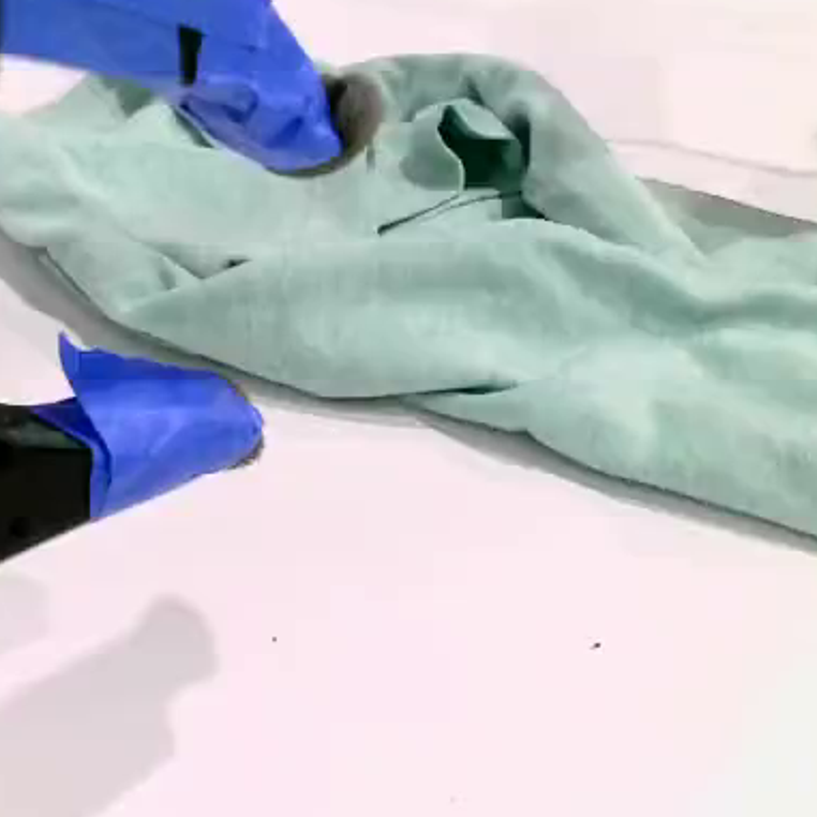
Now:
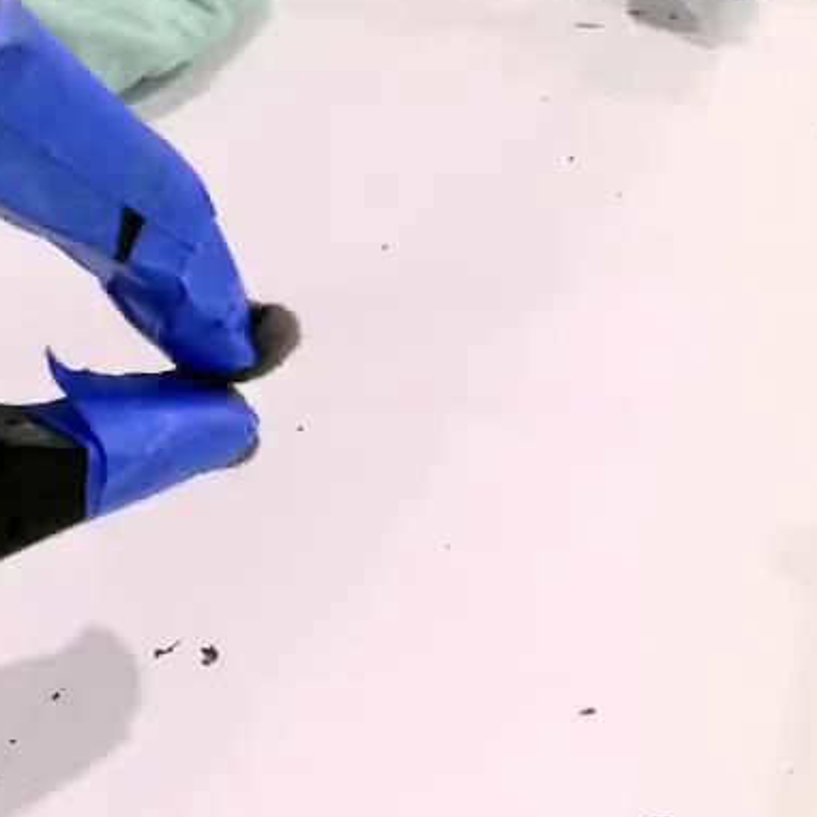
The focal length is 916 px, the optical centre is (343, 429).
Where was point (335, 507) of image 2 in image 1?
[655, 740]
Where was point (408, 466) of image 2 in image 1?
[749, 689]
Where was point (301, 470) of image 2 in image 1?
[606, 686]
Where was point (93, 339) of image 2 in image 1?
[361, 513]
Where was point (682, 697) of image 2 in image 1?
out of view
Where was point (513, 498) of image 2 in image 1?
out of view
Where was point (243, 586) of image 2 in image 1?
out of view
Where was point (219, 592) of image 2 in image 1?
out of view
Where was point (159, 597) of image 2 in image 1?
out of view
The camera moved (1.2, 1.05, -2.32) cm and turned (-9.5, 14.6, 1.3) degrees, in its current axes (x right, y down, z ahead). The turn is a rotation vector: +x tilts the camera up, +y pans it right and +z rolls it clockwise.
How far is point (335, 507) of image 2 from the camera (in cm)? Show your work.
In image 1: (655, 740)
Lens distortion: too large to triangulate
Estimated depth ~ 18.6 cm
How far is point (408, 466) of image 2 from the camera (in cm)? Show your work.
In image 1: (749, 689)
Lens distortion: too large to triangulate
Estimated depth ~ 19.6 cm
